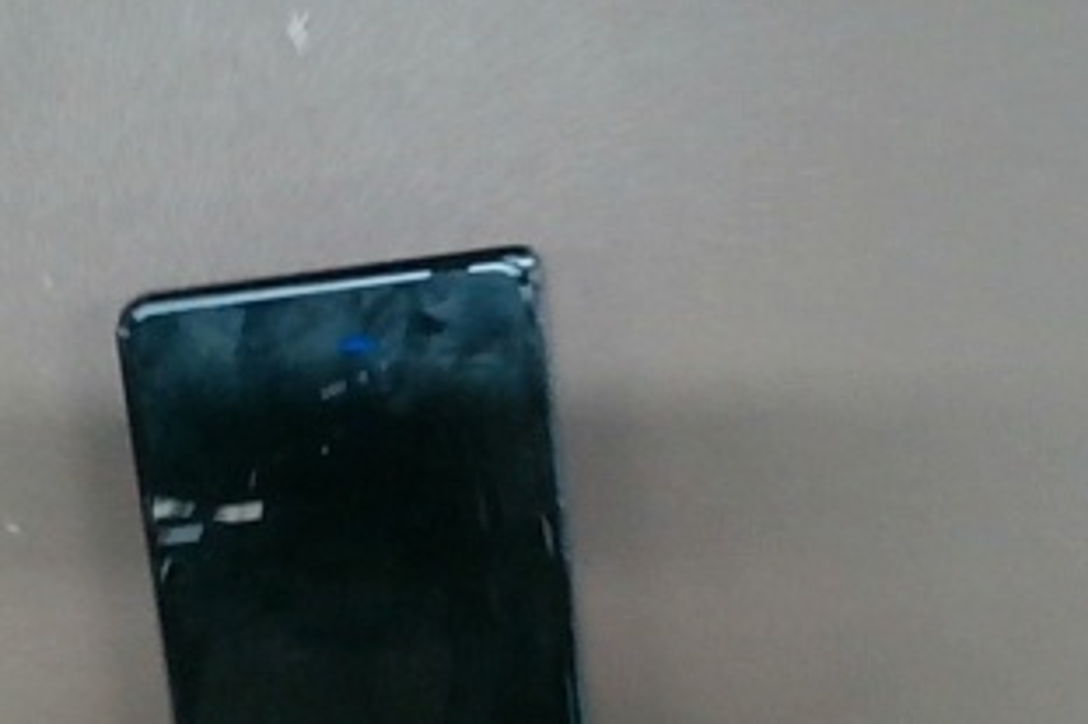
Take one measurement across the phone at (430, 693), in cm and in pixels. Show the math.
True size ≈ 6.7 cm
Edges: (173, 719), (573, 680)
Size in the image = √((573 - 173)² + (719 - 680)²) = 402 px
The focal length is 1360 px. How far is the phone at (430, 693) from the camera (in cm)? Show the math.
Depth = focal length × true size / size in the image = 1360 × 6.7 / 402 = 22.7 cm
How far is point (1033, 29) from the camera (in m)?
0.219
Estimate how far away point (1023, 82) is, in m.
0.220
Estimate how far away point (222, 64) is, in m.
0.221
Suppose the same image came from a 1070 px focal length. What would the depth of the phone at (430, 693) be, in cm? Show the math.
Depth = focal length × true size / size in the image = 1070 × 6.7 / 402 = 17.8 cm
